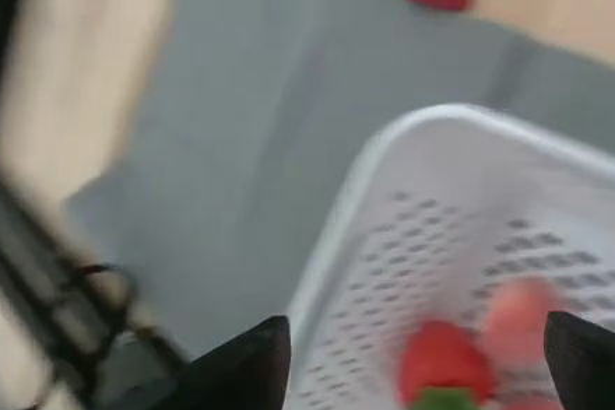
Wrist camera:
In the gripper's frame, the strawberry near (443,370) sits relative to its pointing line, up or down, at 45 mm down.
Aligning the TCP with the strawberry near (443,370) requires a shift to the right.
